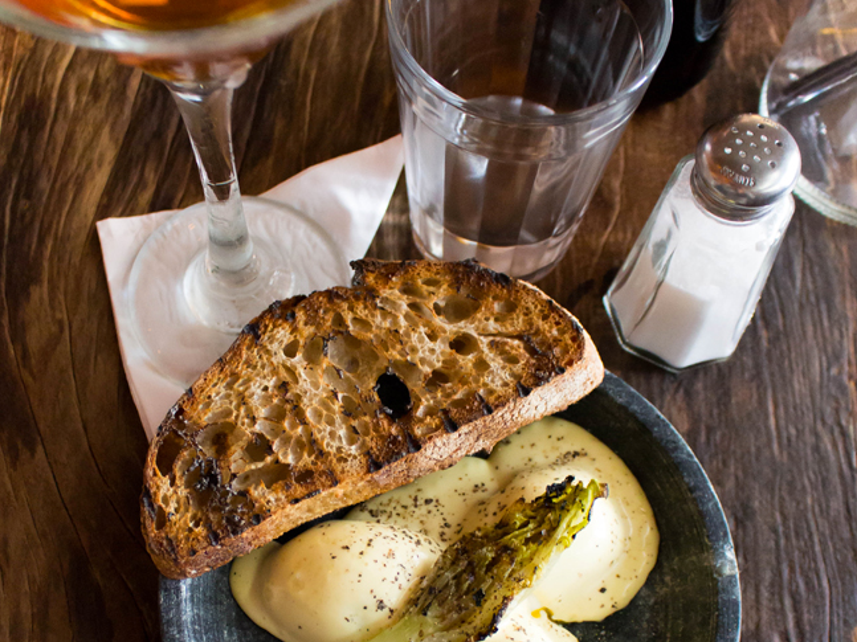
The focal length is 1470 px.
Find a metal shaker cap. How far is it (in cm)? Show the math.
Pixel: (746, 163)
Edge pixels: (693, 172), (800, 155)
Size in the image = sqrt((800 - 693)^2 + (172 - 155)^2) = 108 px
Real size ≈ 3.2 cm
Distance from the camera = focal length * real size / size in the image = 1470 * 3.2 / 108 = 43.6 cm
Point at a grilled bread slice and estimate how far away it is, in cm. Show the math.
Pixel: (352, 404)
Edge pixels: (142, 503), (559, 309)
Size in the image = sqrt((559 - 142)^2 + (503 - 309)^2) = 460 px
Real size ≈ 14.3 cm
Distance from the camera = focal length * real size / size in the image = 1470 * 14.3 / 460 = 45.7 cm
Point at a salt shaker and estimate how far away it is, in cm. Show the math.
Pixel: (707, 246)
Edge pixels: (649, 360), (771, 122)
Size in the image = sqrt((771 - 649)^2 + (360 - 122)^2) = 267 px
Real size ≈ 8.7 cm
Distance from the camera = focal length * real size / size in the image = 1470 * 8.7 / 267 = 47.9 cm
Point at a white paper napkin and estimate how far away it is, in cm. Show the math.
Pixel: (306, 192)
Edge pixels: (118, 335), (402, 152)
Size in the image = sqrt((402 - 118)^2 + (335 - 152)^2) = 338 px
Real size ≈ 11.8 cm
Distance from the camera = focal length * real size / size in the image = 1470 * 11.8 / 338 = 51.3 cm
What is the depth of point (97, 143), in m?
0.52
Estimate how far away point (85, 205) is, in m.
0.51
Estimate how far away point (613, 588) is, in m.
0.45
